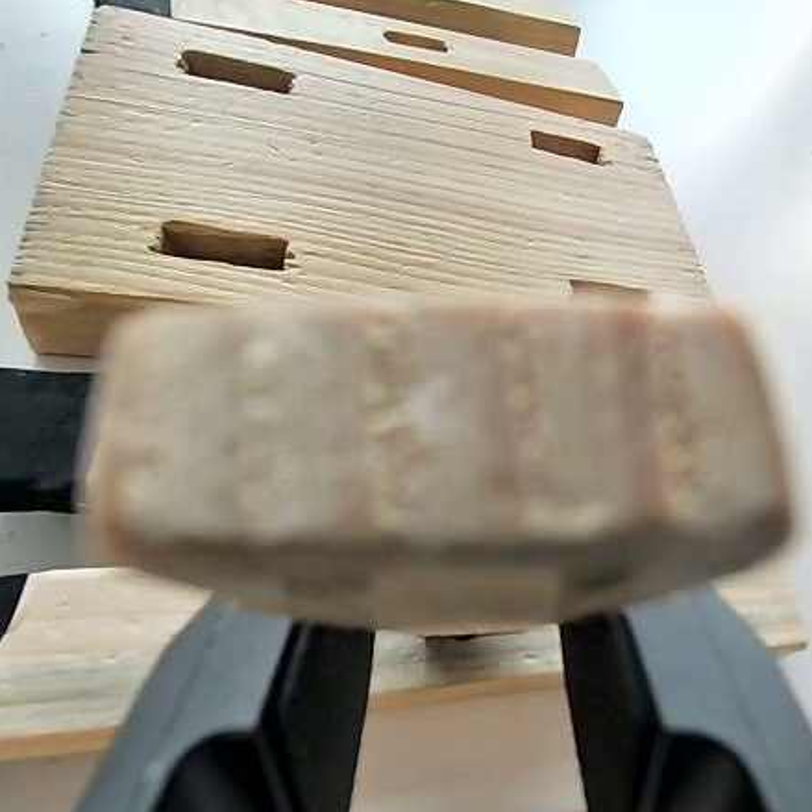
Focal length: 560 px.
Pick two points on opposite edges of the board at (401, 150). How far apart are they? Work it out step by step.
Actual size ~ 22.5 cm
Edge pixels: (40, 186), (618, 130)
Size in pixels = sqrt((618 - 40)**2 + (186 - 130)**2) = 581 px
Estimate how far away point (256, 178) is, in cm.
18.1
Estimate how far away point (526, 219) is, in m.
0.212
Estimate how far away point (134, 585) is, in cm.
12.4
